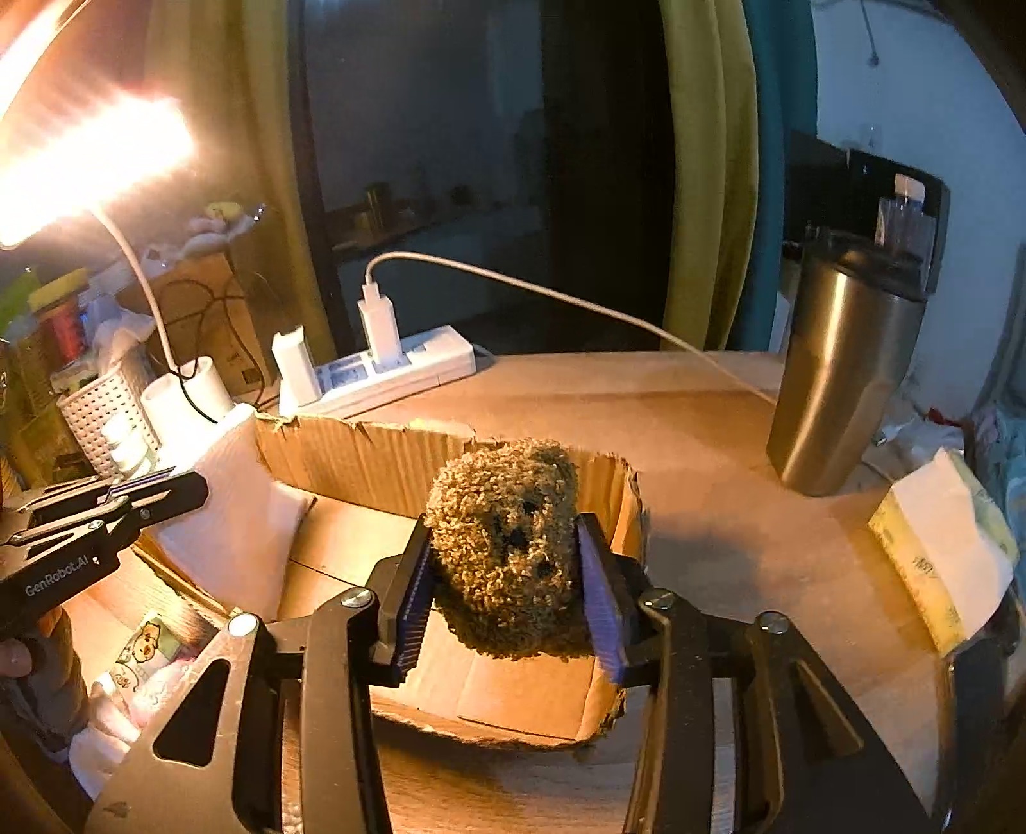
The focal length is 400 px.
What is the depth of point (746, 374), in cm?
33.5
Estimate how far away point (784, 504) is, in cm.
21.1
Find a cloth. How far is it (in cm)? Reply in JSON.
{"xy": [706, 178], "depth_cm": 56.4}
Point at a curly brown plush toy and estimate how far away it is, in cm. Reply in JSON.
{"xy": [500, 508], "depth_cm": 10.5}
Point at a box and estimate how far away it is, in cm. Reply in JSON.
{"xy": [229, 331], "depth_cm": 33.8}
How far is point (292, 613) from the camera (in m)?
0.179
